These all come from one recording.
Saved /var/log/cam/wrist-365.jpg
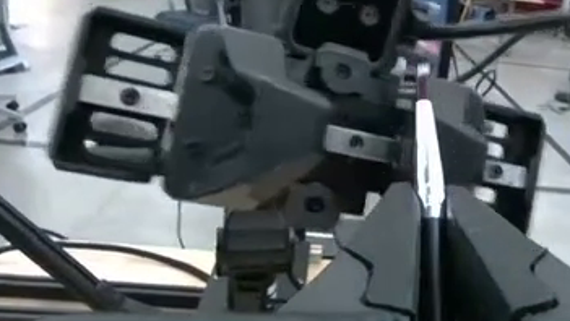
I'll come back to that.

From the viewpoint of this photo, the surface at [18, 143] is 10.6 ft away.
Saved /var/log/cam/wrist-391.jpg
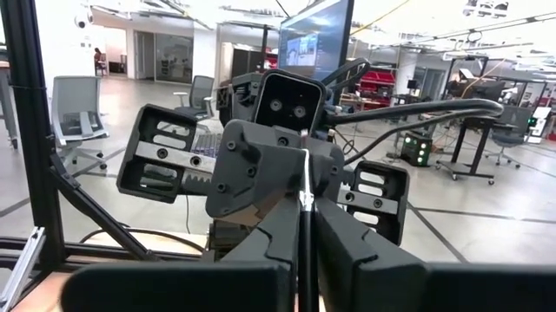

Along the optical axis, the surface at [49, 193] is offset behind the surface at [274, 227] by 1.5 ft.
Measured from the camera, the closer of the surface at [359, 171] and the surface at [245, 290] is the surface at [245, 290].
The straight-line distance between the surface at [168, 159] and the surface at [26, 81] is 1.6 ft.
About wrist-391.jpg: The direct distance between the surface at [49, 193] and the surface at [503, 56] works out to 21.4 ft.
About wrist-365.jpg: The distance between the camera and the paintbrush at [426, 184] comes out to 0.3 ft.
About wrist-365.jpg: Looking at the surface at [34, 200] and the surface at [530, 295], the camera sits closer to the surface at [530, 295].
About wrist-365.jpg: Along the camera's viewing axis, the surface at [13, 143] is 10.6 ft out.
